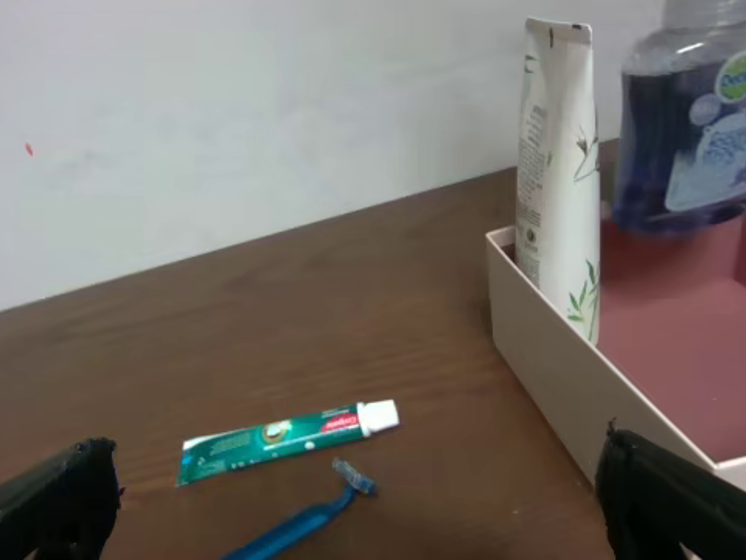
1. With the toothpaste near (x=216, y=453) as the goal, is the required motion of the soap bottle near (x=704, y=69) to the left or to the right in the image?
left
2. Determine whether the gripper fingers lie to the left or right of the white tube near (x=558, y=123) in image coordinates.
left
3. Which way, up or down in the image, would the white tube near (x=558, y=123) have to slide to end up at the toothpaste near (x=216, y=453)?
down
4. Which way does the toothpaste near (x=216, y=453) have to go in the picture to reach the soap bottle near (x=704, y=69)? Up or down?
up
